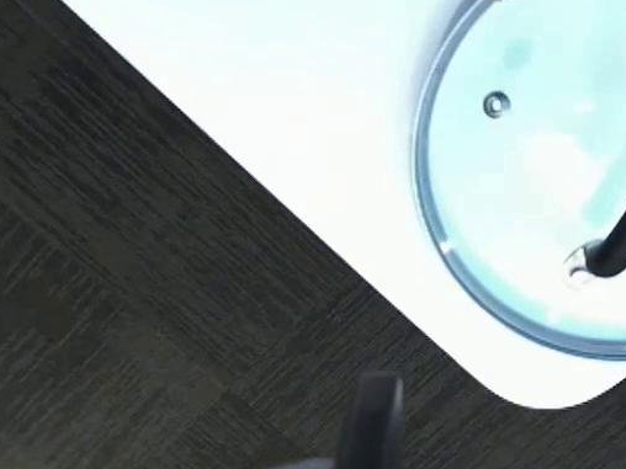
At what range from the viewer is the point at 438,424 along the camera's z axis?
1.126 m

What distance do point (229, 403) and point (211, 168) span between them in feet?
1.008

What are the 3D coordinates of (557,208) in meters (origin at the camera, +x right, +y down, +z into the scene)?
(0.101, -0.011, 0.366)

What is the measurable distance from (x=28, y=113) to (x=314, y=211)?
2.560 ft

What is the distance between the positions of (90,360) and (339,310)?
325mm

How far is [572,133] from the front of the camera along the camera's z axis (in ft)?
1.168

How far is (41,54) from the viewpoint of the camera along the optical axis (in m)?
1.064

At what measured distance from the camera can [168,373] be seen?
1173 millimetres

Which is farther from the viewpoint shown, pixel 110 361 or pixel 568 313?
pixel 110 361

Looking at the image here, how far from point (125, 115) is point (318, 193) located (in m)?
0.724

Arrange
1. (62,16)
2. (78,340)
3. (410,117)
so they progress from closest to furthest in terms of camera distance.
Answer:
1. (410,117)
2. (62,16)
3. (78,340)

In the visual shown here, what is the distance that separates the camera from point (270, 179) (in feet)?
1.261

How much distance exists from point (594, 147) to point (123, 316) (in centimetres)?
88.1

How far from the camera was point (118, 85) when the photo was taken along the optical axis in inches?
41.67

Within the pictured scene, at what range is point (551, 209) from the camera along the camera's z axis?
0.367 metres

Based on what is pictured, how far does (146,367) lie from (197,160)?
284 mm

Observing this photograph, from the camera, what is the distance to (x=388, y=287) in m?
0.388

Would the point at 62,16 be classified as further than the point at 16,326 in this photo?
No

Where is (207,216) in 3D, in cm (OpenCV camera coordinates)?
(-11.8, -2.0, 108.9)

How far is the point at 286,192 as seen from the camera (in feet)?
1.263

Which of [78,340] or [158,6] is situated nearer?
[158,6]

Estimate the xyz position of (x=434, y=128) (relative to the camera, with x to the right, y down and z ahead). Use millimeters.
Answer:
(49, -42, 363)

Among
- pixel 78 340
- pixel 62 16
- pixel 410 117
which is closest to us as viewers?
pixel 410 117
